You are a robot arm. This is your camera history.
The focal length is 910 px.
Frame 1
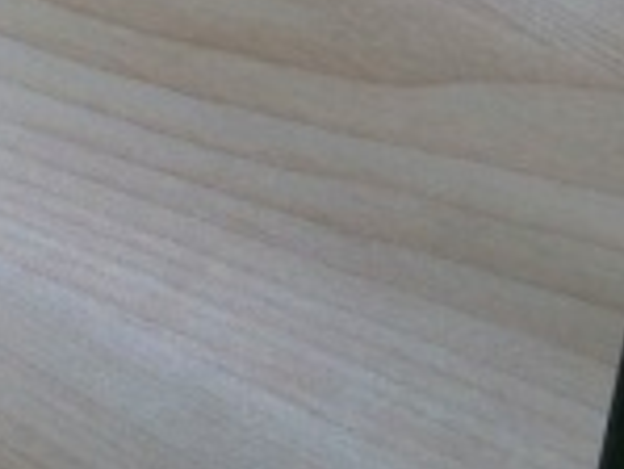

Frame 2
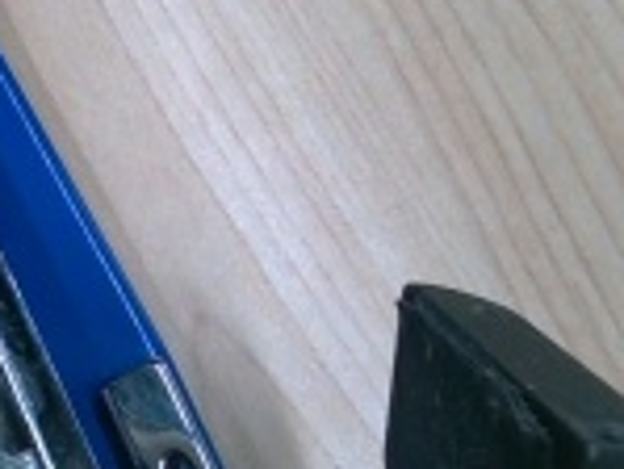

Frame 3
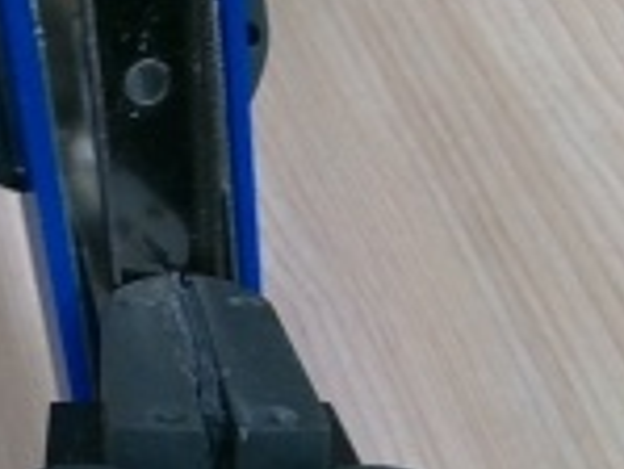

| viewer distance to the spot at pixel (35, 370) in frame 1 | 14.5 centimetres |
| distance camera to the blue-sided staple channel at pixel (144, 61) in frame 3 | 9.1 centimetres |
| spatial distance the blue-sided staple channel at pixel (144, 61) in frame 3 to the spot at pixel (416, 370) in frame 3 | 11.4 centimetres |
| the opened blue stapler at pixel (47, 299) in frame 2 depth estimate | 12.5 centimetres |
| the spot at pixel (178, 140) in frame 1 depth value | 16.6 centimetres |
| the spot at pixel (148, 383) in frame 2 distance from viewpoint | 12.4 centimetres |
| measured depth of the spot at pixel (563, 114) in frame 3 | 23.7 centimetres |
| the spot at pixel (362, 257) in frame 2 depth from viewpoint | 14.9 centimetres |
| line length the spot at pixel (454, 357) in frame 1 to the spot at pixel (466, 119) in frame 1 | 4.6 centimetres |
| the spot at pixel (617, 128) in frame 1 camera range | 18.5 centimetres |
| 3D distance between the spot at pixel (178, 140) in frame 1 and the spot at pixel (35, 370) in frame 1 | 5.0 centimetres |
